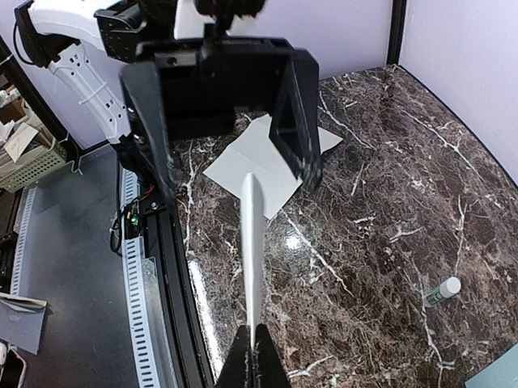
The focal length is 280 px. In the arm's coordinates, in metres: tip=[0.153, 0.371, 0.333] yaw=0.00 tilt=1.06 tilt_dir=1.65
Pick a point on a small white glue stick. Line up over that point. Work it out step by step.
Small white glue stick: pixel (448, 288)
Where the gripper would land: (283, 356)
Gap right in the picture ≈ 0.226 m
Gap up in the picture ≈ 0.051 m
Picture right, in the arm's axes = (cos(yaw), sin(yaw)) = (cos(0.00), sin(0.00)) = (1.000, 0.000)
Picture up, in the arm's axes = (-sin(yaw), cos(yaw)) = (0.000, 1.000)
Move = gap right × picture right + gap up × picture up = 0.226 × (1.000, 0.000) + 0.051 × (0.000, 1.000) = (0.226, 0.051) m
Target = tip + move = (0.153, 0.371) + (0.226, 0.051) = (0.379, 0.422) m
Length of the move = √(0.226² + 0.051²) = 0.232 m
Lined up before moving (within 0.02 m)? 0.232 ≥ 0.02, so no
